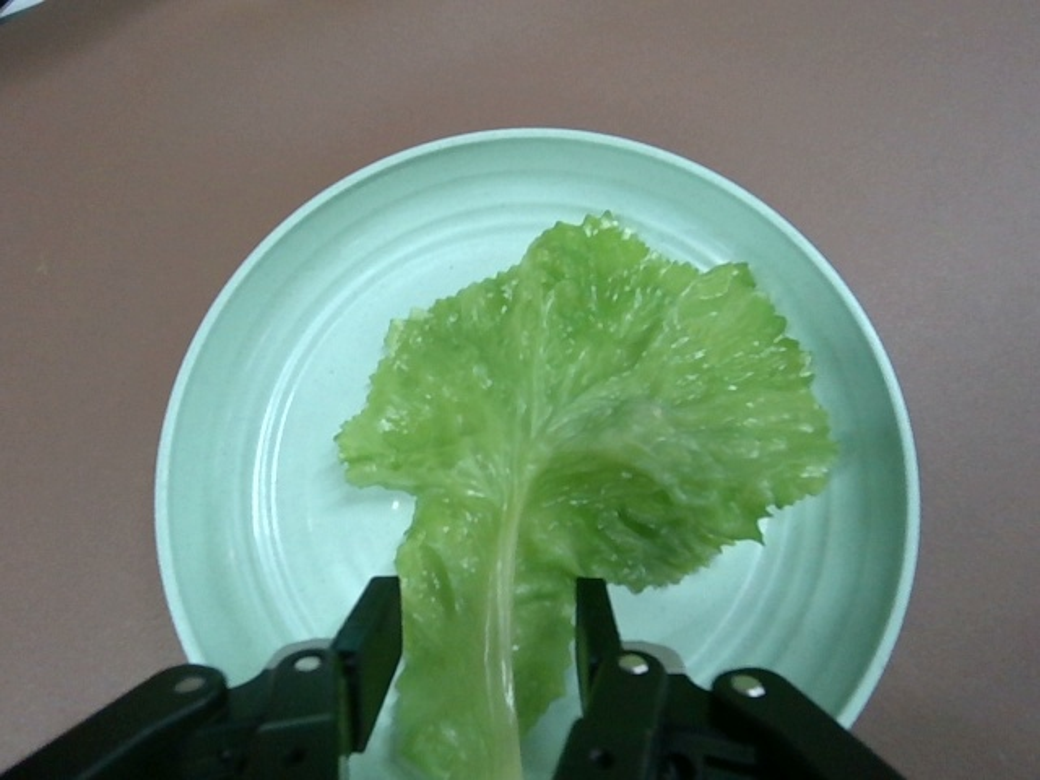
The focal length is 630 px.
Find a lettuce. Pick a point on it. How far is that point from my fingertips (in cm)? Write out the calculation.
Where the fingertips would meet: at (485, 635), depth ≈ 16.4 cm
Lettuce: at (569, 472), depth ≈ 16.5 cm
Forward = object depth − fingertip depth = 16.5 − 16.4 = 0.1 cm
Right of the fingertips ≈ 2.2 cm
Down from the fingertips ≈ -4.3 cm
Total distance = √(forward² + right² + down²) = √(0.1² + 2.2² + (-4.3)²) = 4.8 cm
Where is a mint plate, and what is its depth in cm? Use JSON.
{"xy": [246, 489], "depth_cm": 17.1}
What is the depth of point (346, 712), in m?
0.120
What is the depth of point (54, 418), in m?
0.195
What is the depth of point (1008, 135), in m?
0.229
